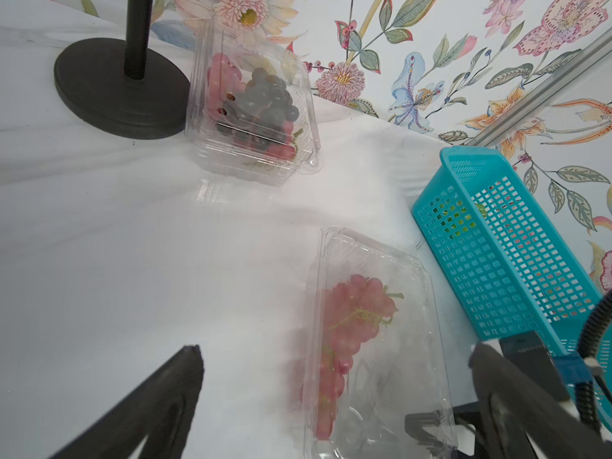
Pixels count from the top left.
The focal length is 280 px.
Prompt: In this wrist-cam shot, is the black stand seen at 125,93 right of the fingers? Yes or no?
Response: no

Prompt: how much do we shift the wrist sideways to center the fingers on the container seen at 354,330
(Unit: cm)
Response: 1.5 right

Prompt: Are my finger tips less than 10 cm off from the teal perforated basket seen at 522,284? Yes or no?
Response: no

Prompt: Tool tip moves 20 cm along its heading. Still short of the container seen at 354,330 afterwards? Yes or no?
Response: no

Prompt: Along the direction of approach, how far does the black stand seen at 125,93 lie ahead of the tips (cm)? Just the number.
Response: 20.9

